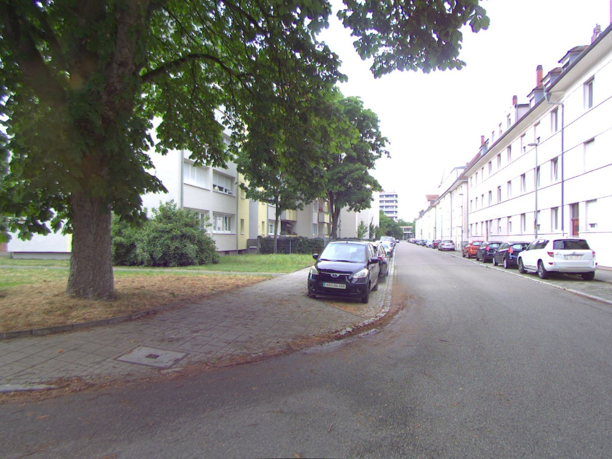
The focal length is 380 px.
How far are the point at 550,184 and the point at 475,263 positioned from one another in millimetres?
7391

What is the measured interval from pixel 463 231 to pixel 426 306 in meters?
53.9

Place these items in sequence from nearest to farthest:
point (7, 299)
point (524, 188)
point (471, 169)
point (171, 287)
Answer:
point (7, 299) → point (171, 287) → point (524, 188) → point (471, 169)

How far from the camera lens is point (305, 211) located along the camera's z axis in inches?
1700

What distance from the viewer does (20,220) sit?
6511 millimetres

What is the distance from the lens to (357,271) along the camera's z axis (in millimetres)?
9534

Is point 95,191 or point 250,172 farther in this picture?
point 250,172

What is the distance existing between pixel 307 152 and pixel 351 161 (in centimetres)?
2904

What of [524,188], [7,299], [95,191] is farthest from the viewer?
[524,188]

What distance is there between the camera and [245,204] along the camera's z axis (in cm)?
3123

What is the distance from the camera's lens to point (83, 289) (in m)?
6.99

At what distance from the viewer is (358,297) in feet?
31.9

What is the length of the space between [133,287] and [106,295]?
107 cm

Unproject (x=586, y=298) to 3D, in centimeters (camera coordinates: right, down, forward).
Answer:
(726, 173, 986)

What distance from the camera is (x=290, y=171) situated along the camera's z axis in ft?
27.0

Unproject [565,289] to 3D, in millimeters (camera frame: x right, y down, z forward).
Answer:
(8000, 1786, 11783)

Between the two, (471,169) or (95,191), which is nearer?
(95,191)

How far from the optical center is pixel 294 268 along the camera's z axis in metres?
16.2

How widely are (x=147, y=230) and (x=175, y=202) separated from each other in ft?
12.0

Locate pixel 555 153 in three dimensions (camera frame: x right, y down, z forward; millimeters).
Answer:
(15329, -4465, 23531)

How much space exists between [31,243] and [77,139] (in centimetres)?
2259

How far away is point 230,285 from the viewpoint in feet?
34.1

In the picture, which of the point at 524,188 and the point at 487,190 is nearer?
the point at 524,188
